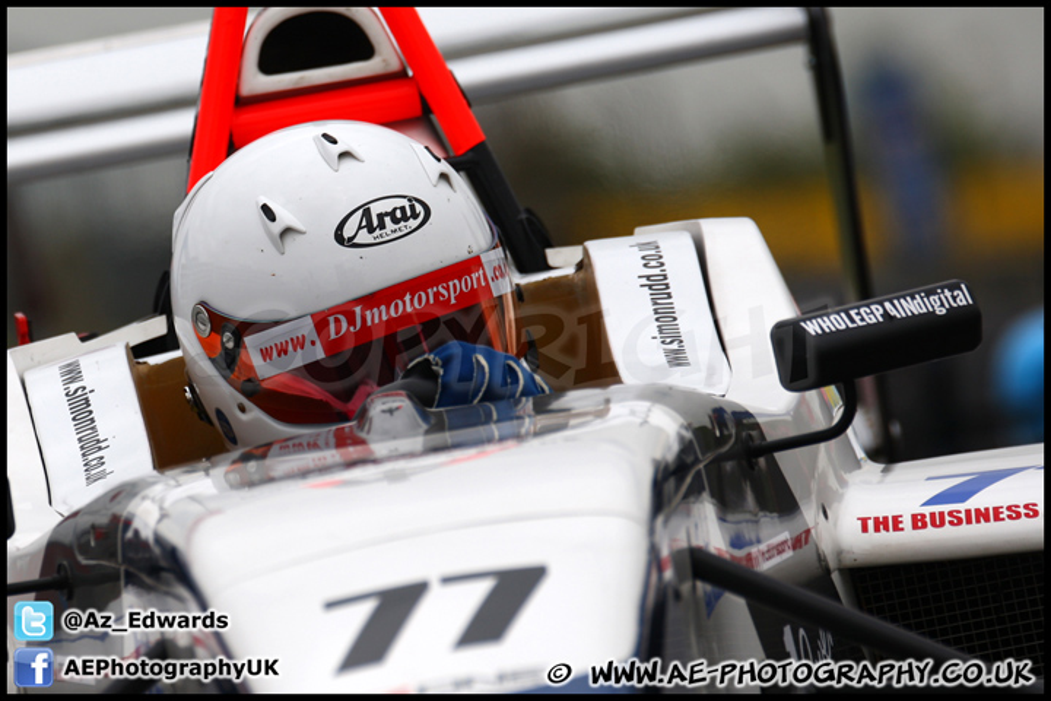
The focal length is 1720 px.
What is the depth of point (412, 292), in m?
1.52
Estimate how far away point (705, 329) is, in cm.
178.9
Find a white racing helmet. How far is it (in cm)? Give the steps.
Position in the image: (326, 276)
Endpoints: (183, 355), (472, 194)
Size in pixels = sqrt((472 - 183)**2 + (355 - 194)**2) = 331 px
Real size ~ 29.9 cm
Depth = focal length * real size / size in pixels = 1720 * 29.9 / 331 = 155.4 cm
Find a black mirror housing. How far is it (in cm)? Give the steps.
Position in the image: (876, 336)
Endpoints: (775, 358), (980, 311)
Size in pixels = sqrt((980 - 775)**2 + (358 - 311)**2) = 210 px
Real size ~ 15.2 cm
Depth = focal length * real size / size in pixels = 1720 * 15.2 / 210 = 124.5 cm
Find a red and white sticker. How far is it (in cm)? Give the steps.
Position in the image: (378, 313)
Endpoints: (250, 357), (507, 269)
Size in pixels = sqrt((507 - 250)**2 + (357 - 269)**2) = 272 px
Real size ~ 23.9 cm
Depth = focal length * real size / size in pixels = 1720 * 23.9 / 272 = 151.1 cm
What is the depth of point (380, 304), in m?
1.51
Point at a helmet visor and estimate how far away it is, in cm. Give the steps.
Position in the image: (356, 341)
Endpoints: (225, 378), (508, 297)
Size in pixels = sqrt((508 - 225)**2 + (378 - 297)**2) = 294 px
Real size ~ 25.9 cm
Depth = focal length * real size / size in pixels = 1720 * 25.9 / 294 = 151.5 cm
